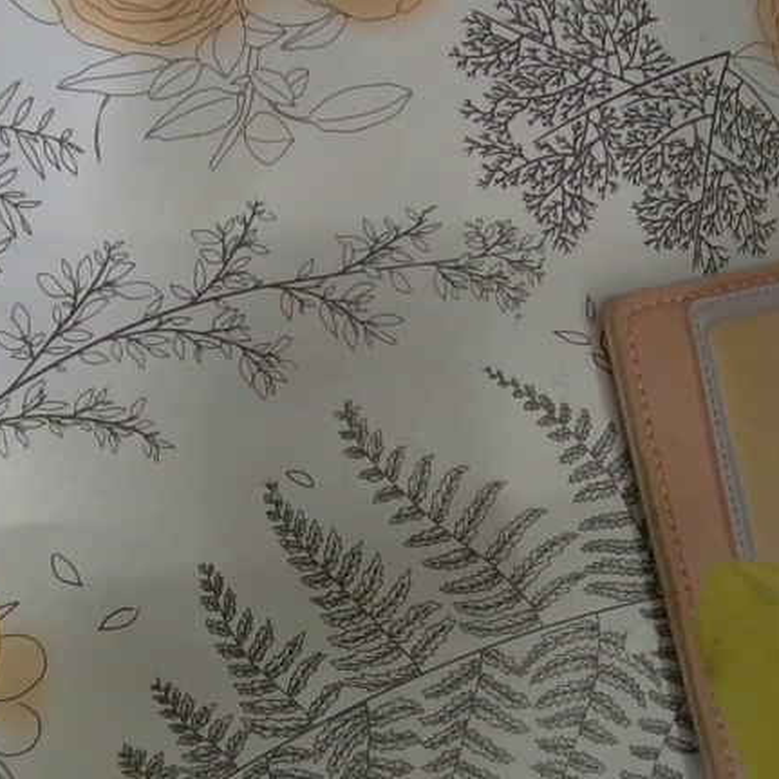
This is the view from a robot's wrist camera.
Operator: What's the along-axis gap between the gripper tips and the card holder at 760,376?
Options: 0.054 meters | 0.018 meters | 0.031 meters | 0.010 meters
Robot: 0.054 meters
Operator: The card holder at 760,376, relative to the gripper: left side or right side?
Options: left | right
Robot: right
